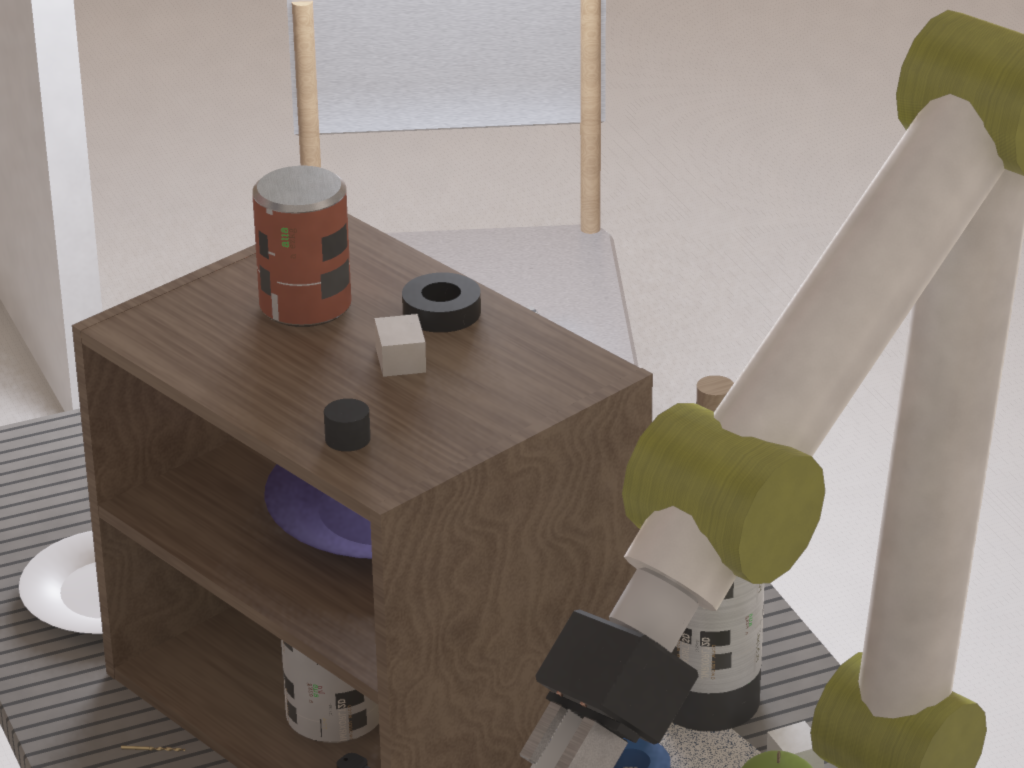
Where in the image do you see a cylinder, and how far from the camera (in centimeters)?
(347, 425), 233.1 centimeters

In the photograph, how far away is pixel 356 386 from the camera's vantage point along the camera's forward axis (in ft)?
7.95

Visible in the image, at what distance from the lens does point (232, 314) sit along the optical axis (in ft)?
8.26

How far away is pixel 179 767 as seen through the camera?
8.464 feet

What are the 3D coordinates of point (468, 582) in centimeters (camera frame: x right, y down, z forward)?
(-3.3, 15.0, 237.2)

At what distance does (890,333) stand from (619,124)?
139.58 inches

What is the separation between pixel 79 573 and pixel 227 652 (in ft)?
0.64

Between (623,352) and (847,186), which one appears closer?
(623,352)

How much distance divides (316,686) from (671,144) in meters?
3.10

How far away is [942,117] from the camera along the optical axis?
211.4cm

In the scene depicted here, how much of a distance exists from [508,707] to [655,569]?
0.47 m

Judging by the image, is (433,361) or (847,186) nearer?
(433,361)

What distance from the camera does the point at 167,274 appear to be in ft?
16.97

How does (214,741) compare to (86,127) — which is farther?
(86,127)

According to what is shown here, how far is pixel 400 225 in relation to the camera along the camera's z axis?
530.4 centimetres

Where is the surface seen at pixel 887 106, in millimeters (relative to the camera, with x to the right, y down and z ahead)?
(675, -499, 5658)

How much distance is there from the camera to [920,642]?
2306 mm

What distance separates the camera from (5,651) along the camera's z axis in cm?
271.8
